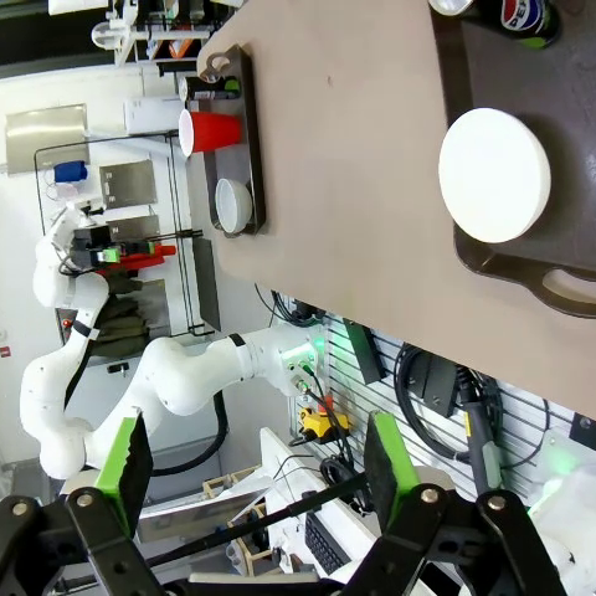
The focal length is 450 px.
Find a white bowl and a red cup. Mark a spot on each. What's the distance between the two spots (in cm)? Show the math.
White bowl: pixel (232, 198), depth ≈ 88.8 cm
Red cup: pixel (204, 130), depth ≈ 83.7 cm
Offset in the image plane ≈ 13.8 cm
Depth offset = 88.8 - 83.7 = 5.1 cm
Straight-line distance = √(offset in the image plane² + depth offset²) = √(13.8² + 5.1²) = 14.7 cm
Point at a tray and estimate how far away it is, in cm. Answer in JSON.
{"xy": [574, 92], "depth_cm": 26.7}
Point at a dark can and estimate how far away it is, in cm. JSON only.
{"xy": [530, 21], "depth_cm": 23.7}
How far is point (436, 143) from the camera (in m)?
0.435
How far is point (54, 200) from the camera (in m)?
3.904
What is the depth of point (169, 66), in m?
3.196
